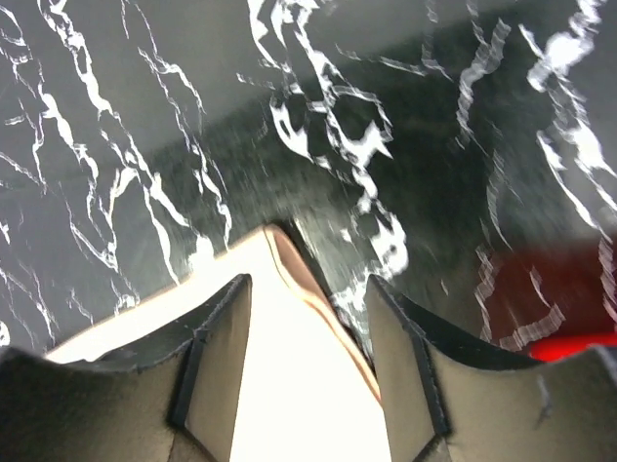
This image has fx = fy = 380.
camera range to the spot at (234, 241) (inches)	8.5
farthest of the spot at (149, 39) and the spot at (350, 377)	spot at (350, 377)
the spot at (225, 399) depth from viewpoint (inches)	4.1
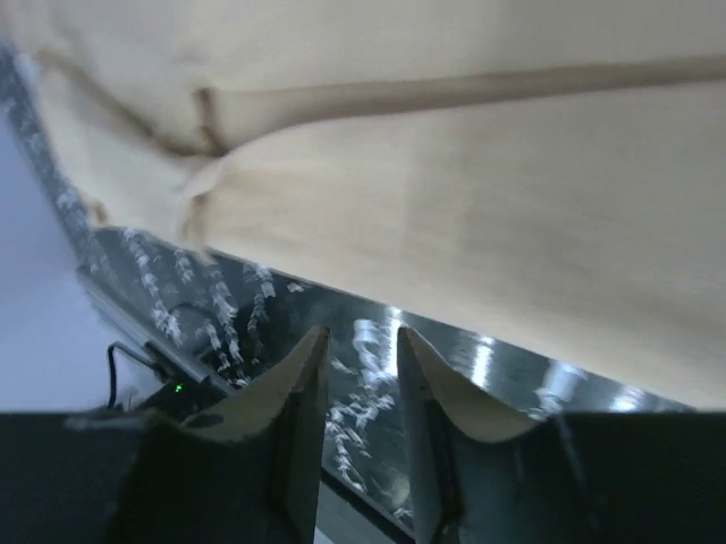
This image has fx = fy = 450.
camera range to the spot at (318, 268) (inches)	9.0
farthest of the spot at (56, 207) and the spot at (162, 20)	spot at (56, 207)
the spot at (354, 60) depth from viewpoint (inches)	6.3
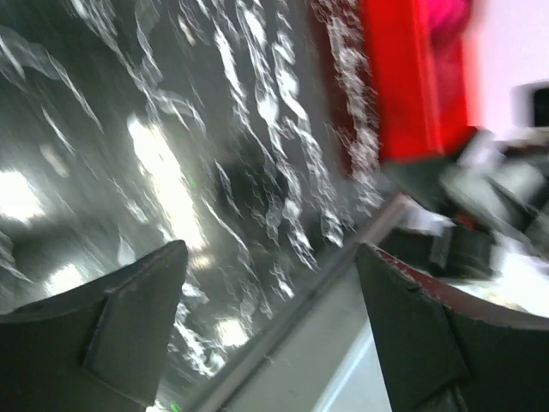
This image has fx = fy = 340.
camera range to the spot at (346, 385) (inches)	18.1
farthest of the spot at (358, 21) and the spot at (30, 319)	spot at (358, 21)
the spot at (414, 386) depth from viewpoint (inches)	3.5
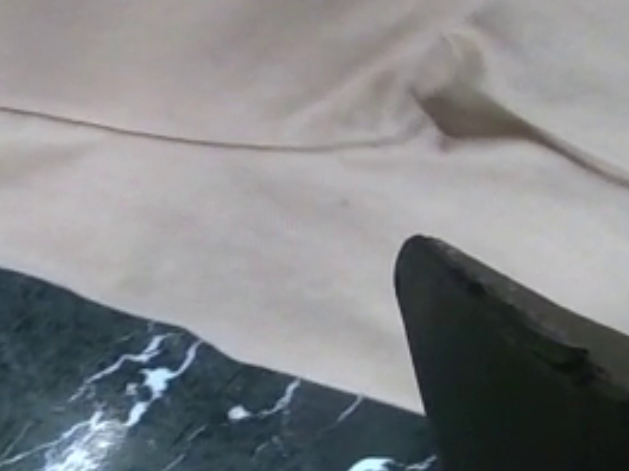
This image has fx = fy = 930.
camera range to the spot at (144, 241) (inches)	9.7
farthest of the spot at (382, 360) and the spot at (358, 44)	spot at (382, 360)
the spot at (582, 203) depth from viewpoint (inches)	11.0
